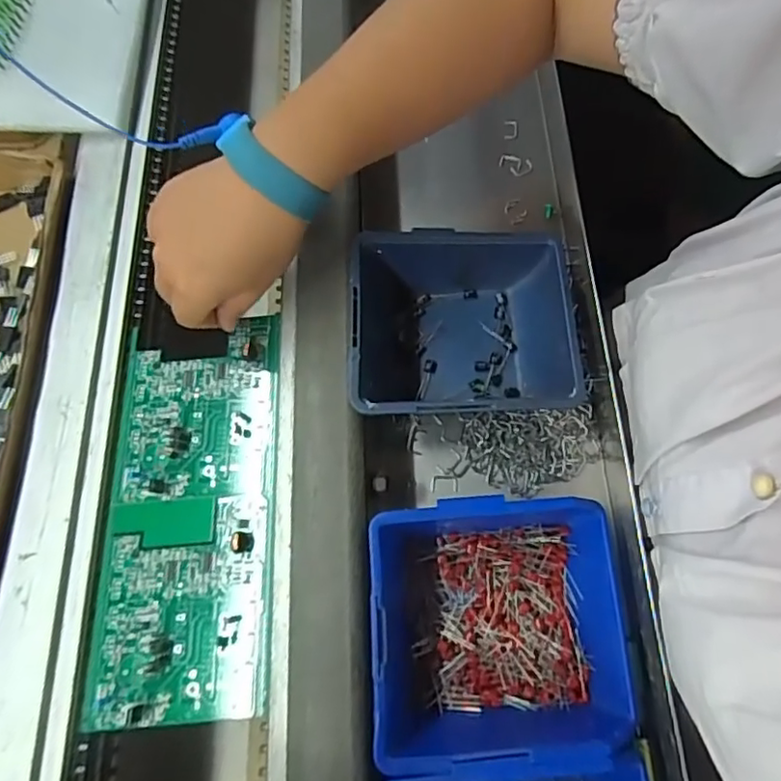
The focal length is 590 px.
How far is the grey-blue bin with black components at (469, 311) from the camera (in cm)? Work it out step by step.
Edge pixels: (351, 330), (577, 330)
Actual span ≈ 14.9 cm
Span in the image = 577 − 351 = 226 px
Depth = focal length × actual span ÷ span in the image = 590 × 14.9 ÷ 226 = 38.9 cm
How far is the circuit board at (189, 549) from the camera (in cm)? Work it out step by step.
Edge pixels: (186, 360), (173, 727)
Actual span ≈ 21.0 cm
Span in the image = √((186 − 173)² + (727 − 360)²) = 367 px
Depth = focal length × actual span ÷ span in the image = 590 × 21.0 ÷ 367 = 33.8 cm
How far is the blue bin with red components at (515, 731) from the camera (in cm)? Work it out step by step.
Edge pixels: (459, 497), (459, 776)
Actual span ≈ 15.5 cm
Span in the image = 776 − 497 = 279 px
Depth = focal length × actual span ÷ span in the image = 590 × 15.5 ÷ 279 = 32.8 cm
